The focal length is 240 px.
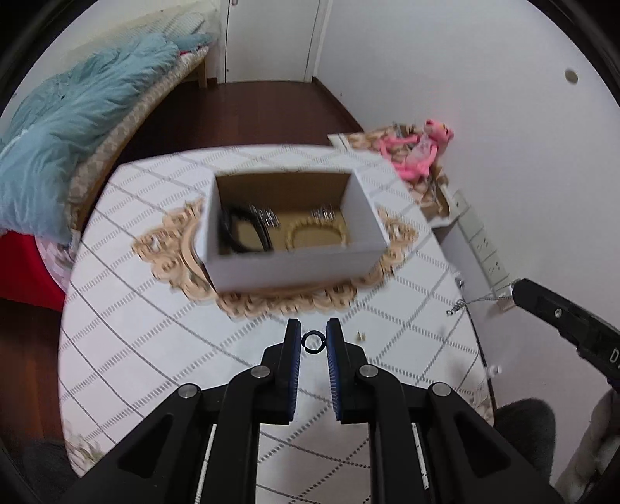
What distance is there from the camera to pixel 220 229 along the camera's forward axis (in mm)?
259

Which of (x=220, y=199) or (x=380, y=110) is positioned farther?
(x=380, y=110)

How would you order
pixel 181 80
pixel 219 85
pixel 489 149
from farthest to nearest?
pixel 219 85 > pixel 181 80 > pixel 489 149

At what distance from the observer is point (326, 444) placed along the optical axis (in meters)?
0.180

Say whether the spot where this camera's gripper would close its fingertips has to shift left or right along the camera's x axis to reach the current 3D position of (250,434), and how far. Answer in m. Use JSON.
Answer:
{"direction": "left", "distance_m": 0.017}

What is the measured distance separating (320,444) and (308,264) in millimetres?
178

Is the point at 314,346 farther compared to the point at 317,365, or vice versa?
the point at 317,365

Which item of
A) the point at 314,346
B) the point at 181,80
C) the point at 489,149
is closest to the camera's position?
the point at 314,346

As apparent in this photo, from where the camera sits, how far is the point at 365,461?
0.565ft

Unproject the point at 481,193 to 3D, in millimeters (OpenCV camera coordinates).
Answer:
(543, -223, 596)

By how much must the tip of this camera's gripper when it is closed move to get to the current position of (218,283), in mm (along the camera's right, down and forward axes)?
(-92, -15, 92)

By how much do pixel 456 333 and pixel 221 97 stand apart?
6.740 ft

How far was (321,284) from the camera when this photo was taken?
0.269 m

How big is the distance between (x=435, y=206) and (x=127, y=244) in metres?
0.860

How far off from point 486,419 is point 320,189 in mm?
390

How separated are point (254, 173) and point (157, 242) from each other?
154 millimetres

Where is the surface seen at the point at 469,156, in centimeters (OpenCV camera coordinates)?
(52.5, -35.6, 60.7)

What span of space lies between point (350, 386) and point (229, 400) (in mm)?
41

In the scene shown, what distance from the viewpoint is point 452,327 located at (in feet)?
0.872

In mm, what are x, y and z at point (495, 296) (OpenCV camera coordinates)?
(582, 104, 586)

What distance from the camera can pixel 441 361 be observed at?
0.240 m

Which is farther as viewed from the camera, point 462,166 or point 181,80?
point 181,80

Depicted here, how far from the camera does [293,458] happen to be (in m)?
0.168

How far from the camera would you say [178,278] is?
24.3cm

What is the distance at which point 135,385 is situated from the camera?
0.559ft

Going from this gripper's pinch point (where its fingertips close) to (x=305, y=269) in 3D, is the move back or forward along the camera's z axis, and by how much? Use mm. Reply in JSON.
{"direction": "forward", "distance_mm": 100}

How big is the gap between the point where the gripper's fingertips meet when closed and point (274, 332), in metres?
0.115
